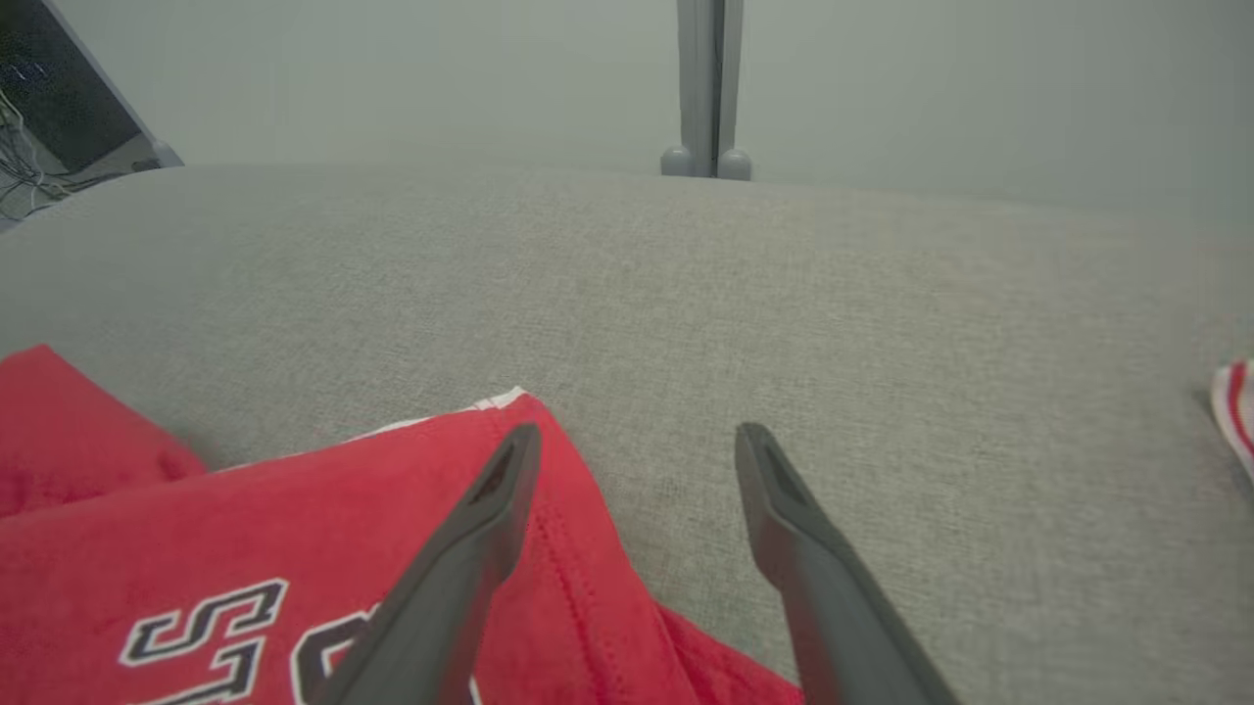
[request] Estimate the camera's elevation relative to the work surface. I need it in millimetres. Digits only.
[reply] 133
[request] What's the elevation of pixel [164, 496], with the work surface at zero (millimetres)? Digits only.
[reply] 40
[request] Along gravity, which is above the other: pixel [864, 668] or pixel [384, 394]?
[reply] pixel [864, 668]
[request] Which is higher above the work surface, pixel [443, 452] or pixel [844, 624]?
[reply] pixel [844, 624]
